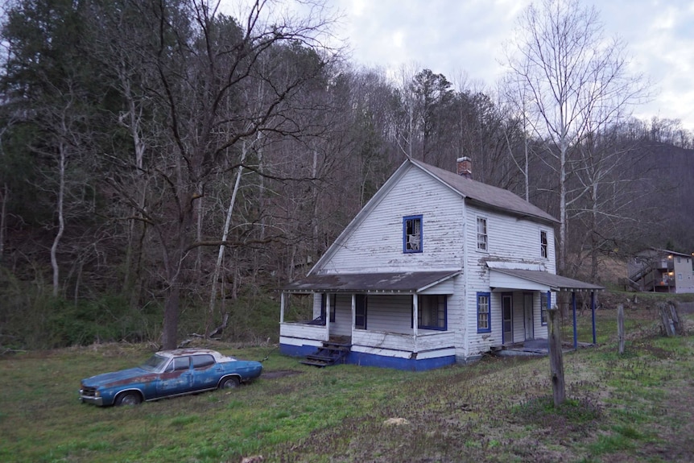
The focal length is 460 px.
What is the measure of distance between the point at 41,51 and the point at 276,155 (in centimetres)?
1349

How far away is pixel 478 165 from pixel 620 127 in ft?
35.2

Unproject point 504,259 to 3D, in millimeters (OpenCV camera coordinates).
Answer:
(6544, 1172, 19094)

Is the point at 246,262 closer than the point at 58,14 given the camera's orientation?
No

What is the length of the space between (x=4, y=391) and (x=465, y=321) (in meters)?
14.4

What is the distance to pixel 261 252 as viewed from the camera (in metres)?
29.4

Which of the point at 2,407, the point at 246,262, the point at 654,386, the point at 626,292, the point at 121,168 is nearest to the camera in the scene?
the point at 654,386

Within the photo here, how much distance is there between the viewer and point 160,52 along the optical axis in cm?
1362

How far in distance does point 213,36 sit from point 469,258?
1303 centimetres

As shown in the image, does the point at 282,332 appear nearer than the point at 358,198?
Yes

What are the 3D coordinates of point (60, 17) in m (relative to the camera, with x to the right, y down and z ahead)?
(-14.37, -10.76, 23.06)

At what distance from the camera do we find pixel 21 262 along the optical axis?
22.4m

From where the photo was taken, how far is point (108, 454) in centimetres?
729

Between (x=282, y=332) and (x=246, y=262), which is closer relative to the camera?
(x=282, y=332)

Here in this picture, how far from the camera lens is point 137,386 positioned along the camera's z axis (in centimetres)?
1102

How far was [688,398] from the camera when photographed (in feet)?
26.0

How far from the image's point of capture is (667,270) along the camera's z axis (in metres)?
51.9

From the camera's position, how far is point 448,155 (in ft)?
133

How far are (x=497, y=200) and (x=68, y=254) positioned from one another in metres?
21.6

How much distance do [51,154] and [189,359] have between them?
15.1m

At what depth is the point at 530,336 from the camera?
69.2 feet

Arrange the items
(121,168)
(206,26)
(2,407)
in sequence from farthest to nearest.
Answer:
(121,168) > (206,26) > (2,407)

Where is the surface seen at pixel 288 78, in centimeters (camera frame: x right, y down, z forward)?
(-303, -795, 2388)
